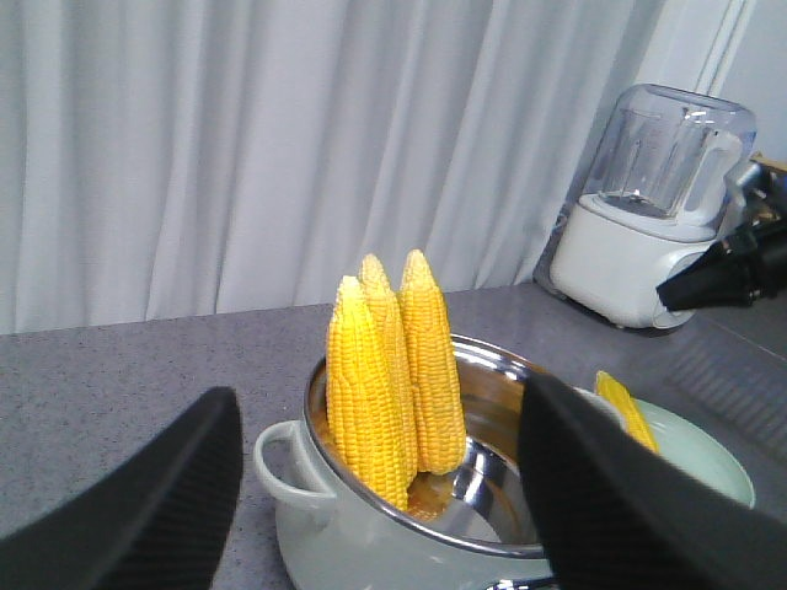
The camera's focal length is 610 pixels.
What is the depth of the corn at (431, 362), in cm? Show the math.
Real size ≈ 18.0 cm
Endpoints: (419, 250), (444, 472)
Apparent size = sqrt((444 - 419)^2 + (472 - 250)^2) = 223 px
Distance = focal length * real size / apparent size = 610 * 18.0 / 223 = 49.2 cm
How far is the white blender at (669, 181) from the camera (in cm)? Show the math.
Real size ≈ 36.1 cm
Endpoints: (611, 321), (705, 96)
Apparent size = sqrt((705 - 611)^2 + (321 - 96)^2) = 244 px
Distance = focal length * real size / apparent size = 610 * 36.1 / 244 = 90.2 cm
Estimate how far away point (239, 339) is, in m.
0.73
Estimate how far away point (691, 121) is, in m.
0.89
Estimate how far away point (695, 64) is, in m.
1.04
